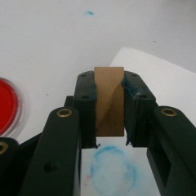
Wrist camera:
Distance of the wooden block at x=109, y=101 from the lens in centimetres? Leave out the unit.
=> 10.3
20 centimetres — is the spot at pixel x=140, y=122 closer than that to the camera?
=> yes
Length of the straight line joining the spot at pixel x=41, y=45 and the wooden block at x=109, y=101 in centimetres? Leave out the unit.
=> 17.3
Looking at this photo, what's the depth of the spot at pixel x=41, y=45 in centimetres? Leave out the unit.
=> 23.6
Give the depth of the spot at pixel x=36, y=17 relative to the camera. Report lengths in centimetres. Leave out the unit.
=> 25.3
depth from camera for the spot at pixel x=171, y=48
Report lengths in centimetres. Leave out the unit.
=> 22.4
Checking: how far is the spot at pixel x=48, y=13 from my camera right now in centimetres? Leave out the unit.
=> 25.5
